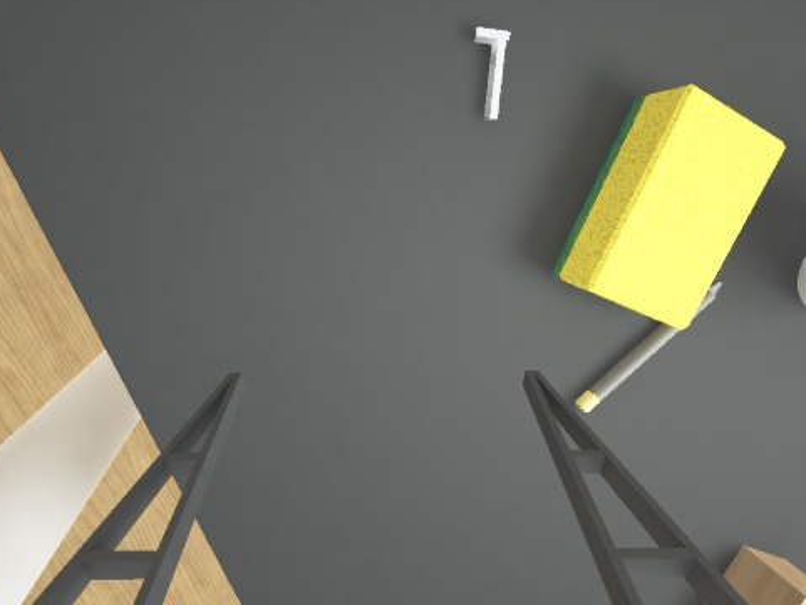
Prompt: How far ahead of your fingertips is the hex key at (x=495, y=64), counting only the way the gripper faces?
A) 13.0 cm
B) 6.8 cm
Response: A

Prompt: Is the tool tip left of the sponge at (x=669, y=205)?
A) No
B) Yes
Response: B

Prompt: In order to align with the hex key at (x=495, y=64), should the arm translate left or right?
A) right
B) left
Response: A

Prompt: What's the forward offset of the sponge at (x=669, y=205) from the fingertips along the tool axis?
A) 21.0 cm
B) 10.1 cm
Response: B

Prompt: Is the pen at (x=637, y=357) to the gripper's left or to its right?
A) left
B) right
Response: B

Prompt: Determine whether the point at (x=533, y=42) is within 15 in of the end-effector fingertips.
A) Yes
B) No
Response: A

